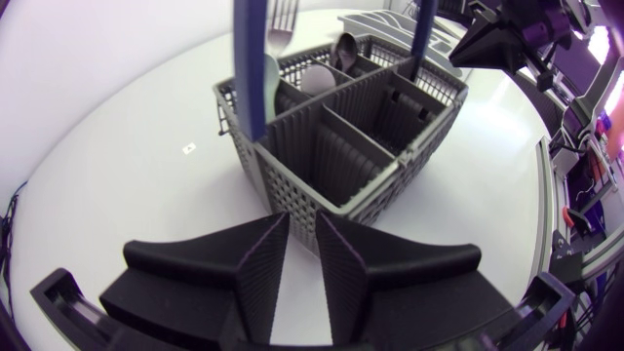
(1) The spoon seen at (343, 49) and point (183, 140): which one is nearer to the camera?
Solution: The nearer one is the spoon seen at (343, 49).
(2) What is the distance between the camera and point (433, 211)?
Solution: Estimated at 8.8 inches.
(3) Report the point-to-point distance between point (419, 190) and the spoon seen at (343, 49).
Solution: Roughly 7.5 inches.
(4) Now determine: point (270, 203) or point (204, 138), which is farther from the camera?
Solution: Point (204, 138).
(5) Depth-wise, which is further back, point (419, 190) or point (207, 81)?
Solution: Point (207, 81) lies farther out.
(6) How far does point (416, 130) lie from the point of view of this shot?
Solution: It's about 8.5 inches away.
